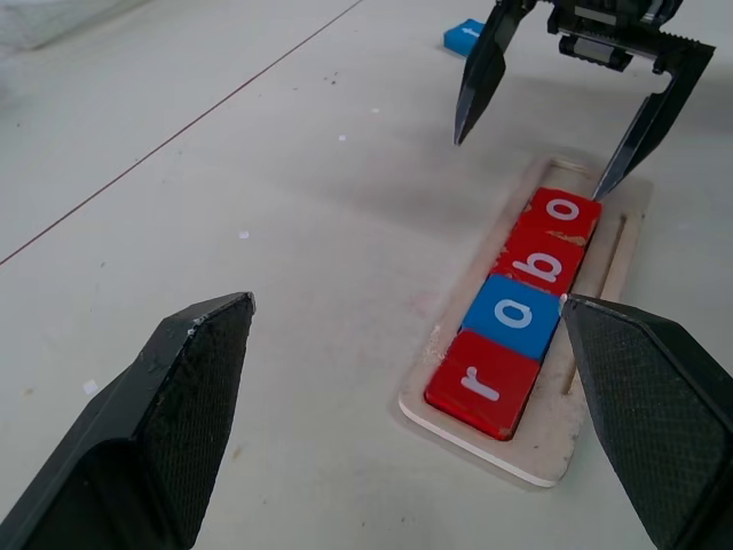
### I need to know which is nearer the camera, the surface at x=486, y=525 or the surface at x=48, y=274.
I'd say the surface at x=486, y=525.

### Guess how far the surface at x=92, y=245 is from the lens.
Somewhere near 23.5 cm.

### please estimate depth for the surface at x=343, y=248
Depth: 22.2 cm.

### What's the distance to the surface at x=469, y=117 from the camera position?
The camera is 23.7 cm from the surface at x=469, y=117.

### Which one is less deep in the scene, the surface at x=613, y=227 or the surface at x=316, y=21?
The nearer one is the surface at x=613, y=227.

